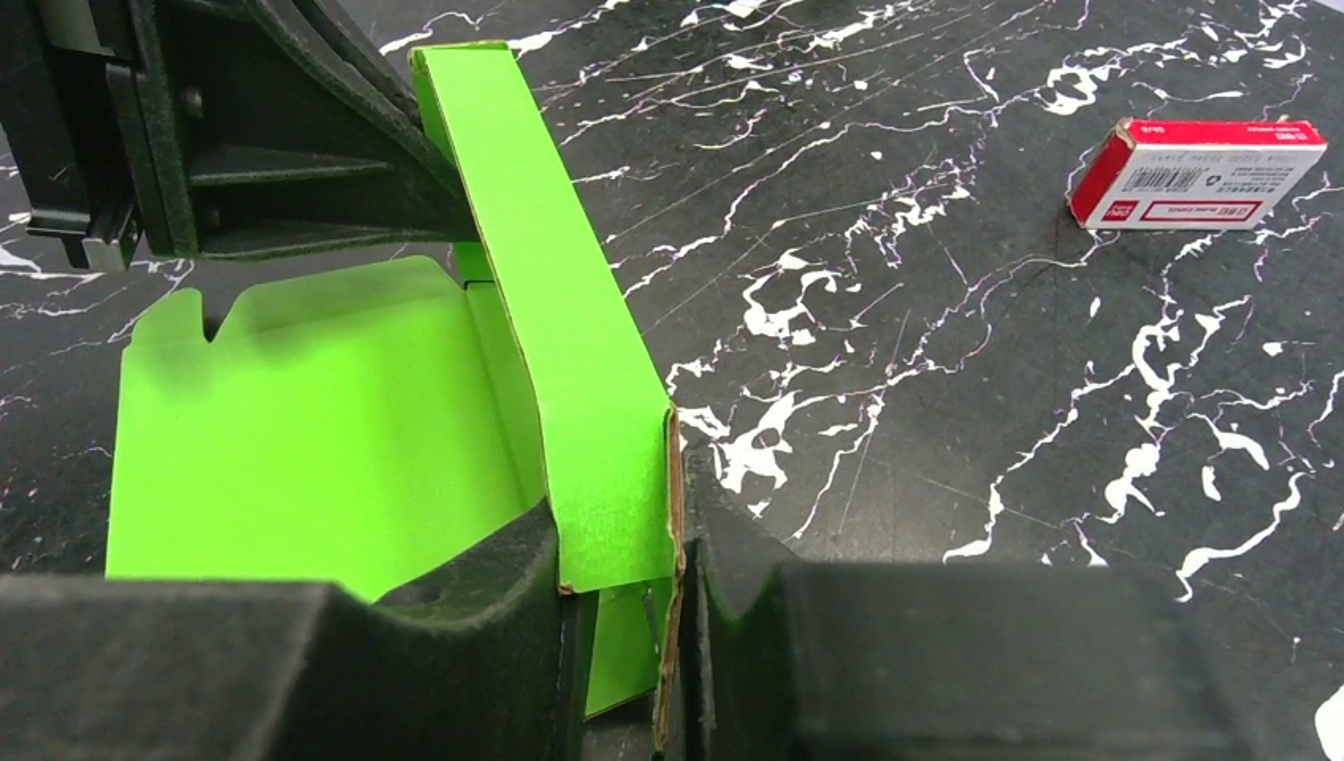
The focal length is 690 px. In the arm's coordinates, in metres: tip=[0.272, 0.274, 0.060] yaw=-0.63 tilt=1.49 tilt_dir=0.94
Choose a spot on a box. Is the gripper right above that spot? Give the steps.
Box: at (1183, 175)
Where the gripper would land: (637, 468)
Error right in the picture ~ 0.193 m
Error up in the picture ~ 0.128 m
Picture right, in the arm's axes = (cos(yaw), sin(yaw)) = (cos(-0.63), sin(-0.63)) = (0.808, -0.589)
Picture up, in the arm's axes = (-sin(yaw), cos(yaw)) = (0.589, 0.808)
Move = error right * picture right + error up * picture up = 0.193 * (0.808, -0.589) + 0.128 * (0.589, 0.808) = (0.231, -0.010) m
New position = tip + move = (0.272, 0.274) + (0.231, -0.010) = (0.503, 0.264) m
Distance to move = sqrt(0.231**2 + (-0.010)**2) = 0.231 m
Lined up (within 0.02 m)? 0.231 >= 0.02, so no
